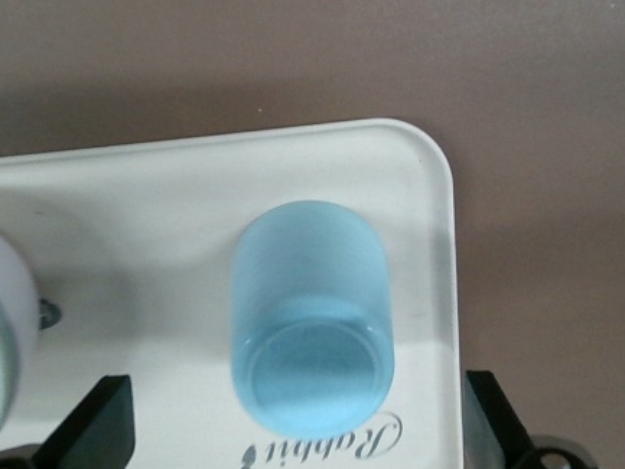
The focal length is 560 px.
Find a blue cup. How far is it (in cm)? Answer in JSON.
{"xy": [311, 273], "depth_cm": 20.3}
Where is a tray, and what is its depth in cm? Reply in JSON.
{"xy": [124, 231], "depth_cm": 25.5}
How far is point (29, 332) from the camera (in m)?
0.23
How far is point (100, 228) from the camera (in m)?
0.25
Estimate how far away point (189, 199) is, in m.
0.25
